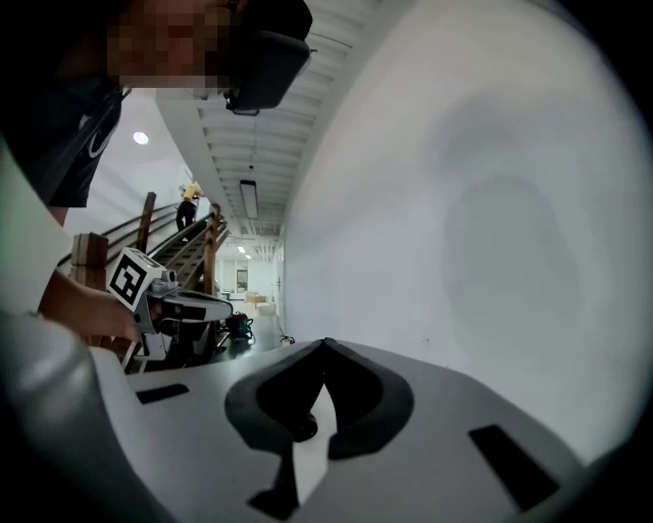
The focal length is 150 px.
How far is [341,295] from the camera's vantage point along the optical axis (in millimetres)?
716

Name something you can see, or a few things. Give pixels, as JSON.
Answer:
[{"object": "wooden staircase", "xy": [174, 240]}]

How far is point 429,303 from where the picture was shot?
0.998 feet

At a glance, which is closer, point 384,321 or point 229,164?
point 384,321

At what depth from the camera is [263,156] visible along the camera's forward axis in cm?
163.5

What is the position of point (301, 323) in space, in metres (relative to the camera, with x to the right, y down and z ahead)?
(-0.280, 0.638, 1.519)

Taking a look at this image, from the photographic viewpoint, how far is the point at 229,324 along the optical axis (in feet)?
7.892

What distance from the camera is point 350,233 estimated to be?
633 millimetres

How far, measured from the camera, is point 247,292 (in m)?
5.059

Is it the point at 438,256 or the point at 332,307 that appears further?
the point at 332,307

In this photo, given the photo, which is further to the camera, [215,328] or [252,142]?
[215,328]

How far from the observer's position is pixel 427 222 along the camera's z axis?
1.015ft

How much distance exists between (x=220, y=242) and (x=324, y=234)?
3.169 metres

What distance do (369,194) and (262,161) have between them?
1924 mm

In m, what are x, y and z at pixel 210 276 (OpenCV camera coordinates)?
(-1.885, 0.231, 2.106)

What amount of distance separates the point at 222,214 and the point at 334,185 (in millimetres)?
2973

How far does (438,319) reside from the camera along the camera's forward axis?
0.915 feet

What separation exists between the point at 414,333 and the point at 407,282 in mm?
130
